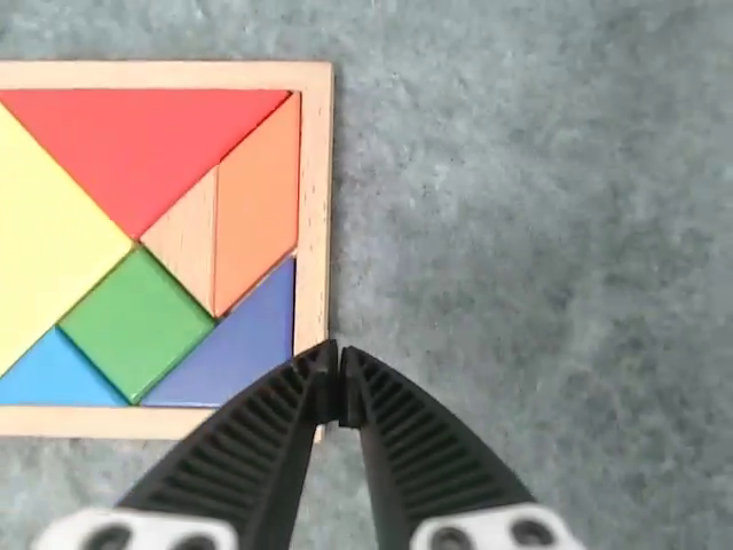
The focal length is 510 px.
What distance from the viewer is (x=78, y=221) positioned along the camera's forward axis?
0.545ft

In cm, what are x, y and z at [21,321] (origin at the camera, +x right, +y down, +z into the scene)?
(-11.4, 1.5, 16.6)

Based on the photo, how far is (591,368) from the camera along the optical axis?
16.3 centimetres

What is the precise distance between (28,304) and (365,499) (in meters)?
0.125

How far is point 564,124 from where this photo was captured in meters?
0.167

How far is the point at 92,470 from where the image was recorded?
170mm

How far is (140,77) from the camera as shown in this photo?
0.168 meters

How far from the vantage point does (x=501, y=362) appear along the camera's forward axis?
0.165m

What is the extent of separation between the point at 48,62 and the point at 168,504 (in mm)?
159

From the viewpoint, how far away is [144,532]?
70 mm

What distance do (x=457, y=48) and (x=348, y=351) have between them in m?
0.108

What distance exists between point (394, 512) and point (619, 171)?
0.133m

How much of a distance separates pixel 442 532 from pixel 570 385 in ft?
0.339

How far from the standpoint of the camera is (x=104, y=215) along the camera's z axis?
166mm

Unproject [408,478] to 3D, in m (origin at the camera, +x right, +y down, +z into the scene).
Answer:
(0.005, 0.034, 0.087)

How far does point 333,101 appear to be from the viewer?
169 millimetres

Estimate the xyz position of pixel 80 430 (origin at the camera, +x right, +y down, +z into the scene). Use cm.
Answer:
(-9.3, 4.9, 16.3)

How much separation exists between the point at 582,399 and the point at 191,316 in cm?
12.5
